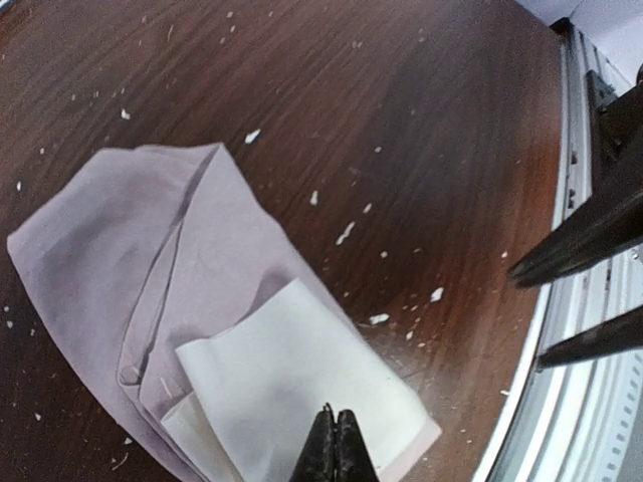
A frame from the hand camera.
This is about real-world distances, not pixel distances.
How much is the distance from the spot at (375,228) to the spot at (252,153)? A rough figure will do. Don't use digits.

three inches

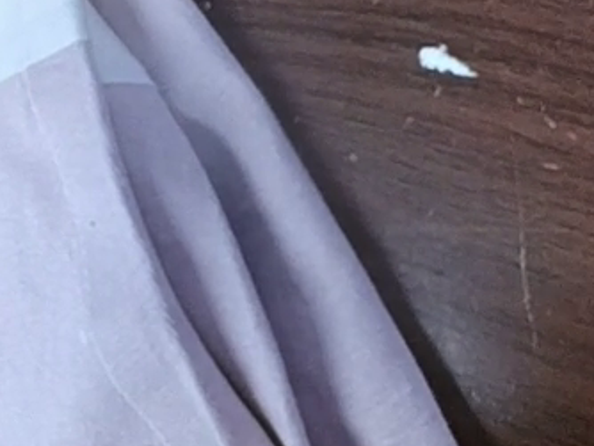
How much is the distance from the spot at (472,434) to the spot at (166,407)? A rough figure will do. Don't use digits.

two inches

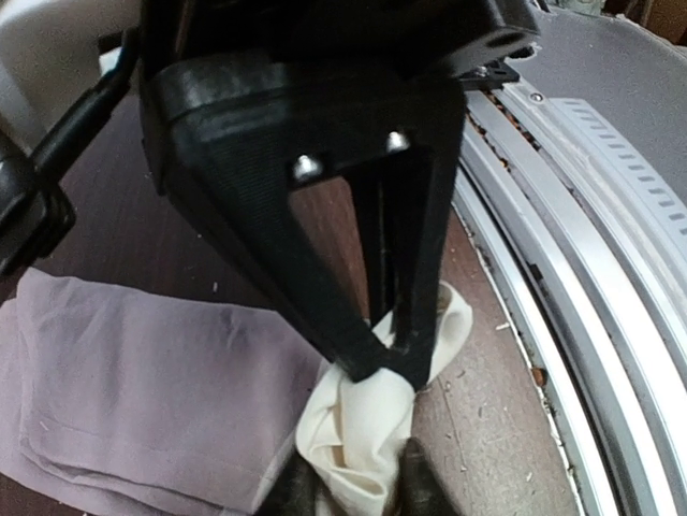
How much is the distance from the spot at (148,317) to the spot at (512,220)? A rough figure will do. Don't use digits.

seven inches

